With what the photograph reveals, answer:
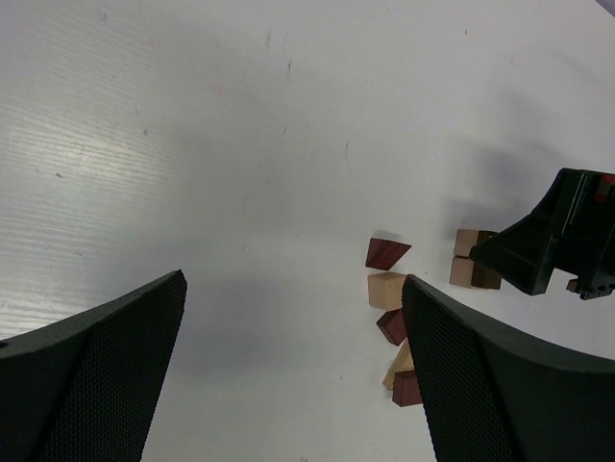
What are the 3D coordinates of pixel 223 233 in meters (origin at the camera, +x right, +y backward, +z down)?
(-0.067, -0.306, 0.000)

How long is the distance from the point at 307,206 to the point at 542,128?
0.354 m

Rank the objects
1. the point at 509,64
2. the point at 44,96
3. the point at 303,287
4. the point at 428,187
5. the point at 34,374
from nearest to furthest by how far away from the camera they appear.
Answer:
the point at 34,374 → the point at 44,96 → the point at 303,287 → the point at 428,187 → the point at 509,64

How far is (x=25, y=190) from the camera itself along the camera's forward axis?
246mm

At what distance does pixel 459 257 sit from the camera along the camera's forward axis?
41.8 centimetres

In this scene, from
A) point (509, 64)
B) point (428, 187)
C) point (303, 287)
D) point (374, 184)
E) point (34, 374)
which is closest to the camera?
point (34, 374)

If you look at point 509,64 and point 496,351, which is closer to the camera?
point 496,351

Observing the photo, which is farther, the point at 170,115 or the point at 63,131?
the point at 170,115

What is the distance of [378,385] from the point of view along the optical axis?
385 millimetres

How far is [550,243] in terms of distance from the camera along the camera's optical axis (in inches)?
11.49

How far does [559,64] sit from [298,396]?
1.723 ft

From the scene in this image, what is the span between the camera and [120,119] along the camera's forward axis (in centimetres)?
26.9

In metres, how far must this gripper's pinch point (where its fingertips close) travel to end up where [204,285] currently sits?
0.172

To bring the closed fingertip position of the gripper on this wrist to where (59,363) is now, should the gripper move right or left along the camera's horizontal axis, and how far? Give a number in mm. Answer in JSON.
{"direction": "left", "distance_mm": 43}

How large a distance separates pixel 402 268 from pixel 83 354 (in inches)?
13.51

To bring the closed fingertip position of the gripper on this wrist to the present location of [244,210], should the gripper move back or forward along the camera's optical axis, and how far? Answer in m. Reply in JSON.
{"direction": "forward", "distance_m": 0.163}

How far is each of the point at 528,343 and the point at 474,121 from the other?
40.1cm

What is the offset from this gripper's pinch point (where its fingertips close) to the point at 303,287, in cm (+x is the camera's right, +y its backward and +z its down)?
(0.3, -19.2, 3.1)

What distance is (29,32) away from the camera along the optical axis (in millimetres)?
243

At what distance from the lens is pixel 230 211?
0.307 metres

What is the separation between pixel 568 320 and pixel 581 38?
1.283 ft

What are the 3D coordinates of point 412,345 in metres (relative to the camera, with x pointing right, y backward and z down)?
(0.038, -0.132, 0.039)

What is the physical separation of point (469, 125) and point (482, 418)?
406 millimetres

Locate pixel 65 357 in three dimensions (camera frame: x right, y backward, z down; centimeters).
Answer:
(-4.9, -7.6, 2.5)

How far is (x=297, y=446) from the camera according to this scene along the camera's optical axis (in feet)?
1.142

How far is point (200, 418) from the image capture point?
0.306m

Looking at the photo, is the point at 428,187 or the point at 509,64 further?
the point at 509,64
